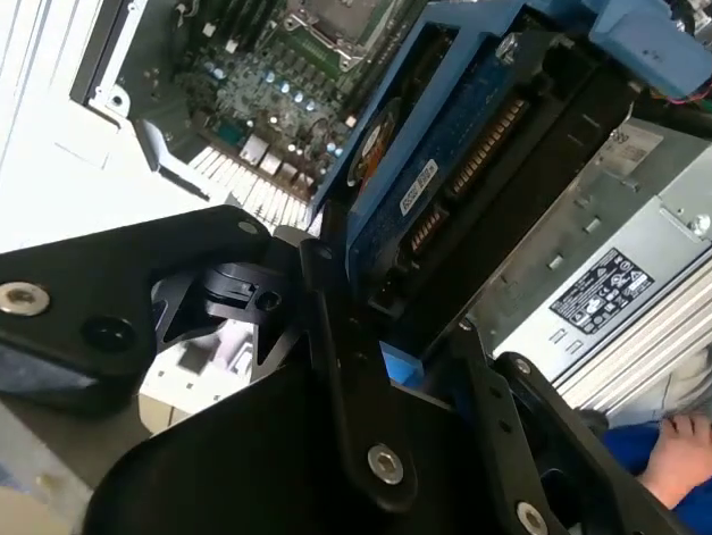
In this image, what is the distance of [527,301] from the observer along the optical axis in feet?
1.181

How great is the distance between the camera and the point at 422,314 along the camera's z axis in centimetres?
11.5

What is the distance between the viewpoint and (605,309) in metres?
0.346

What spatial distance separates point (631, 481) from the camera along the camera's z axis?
0.300ft

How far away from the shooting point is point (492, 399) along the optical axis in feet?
0.310

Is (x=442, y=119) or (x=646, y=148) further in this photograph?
(x=646, y=148)

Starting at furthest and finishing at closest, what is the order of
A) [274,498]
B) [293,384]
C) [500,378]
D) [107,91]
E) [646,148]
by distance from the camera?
[646,148], [107,91], [500,378], [293,384], [274,498]

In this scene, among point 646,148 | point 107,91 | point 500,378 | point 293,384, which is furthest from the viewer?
point 646,148

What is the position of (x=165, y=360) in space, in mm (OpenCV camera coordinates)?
(-246, 120, 580)

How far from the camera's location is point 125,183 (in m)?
0.314

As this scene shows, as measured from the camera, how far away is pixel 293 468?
6.8 centimetres

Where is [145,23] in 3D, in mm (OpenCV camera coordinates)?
(-131, -152, 277)

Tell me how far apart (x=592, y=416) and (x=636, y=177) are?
44.9 centimetres

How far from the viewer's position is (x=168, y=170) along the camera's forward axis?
0.303 m

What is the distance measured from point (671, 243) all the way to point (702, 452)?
567 millimetres

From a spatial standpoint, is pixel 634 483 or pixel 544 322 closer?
pixel 634 483

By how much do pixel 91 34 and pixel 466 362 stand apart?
0.932ft

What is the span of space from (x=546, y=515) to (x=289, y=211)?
0.429 meters

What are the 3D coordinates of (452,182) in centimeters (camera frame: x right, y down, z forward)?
(2.2, -2.0, 10.4)

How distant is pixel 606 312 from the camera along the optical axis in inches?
13.71

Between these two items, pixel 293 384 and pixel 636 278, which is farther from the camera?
pixel 636 278

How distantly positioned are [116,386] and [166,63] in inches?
14.49

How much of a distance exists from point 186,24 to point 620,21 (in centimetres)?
36.5
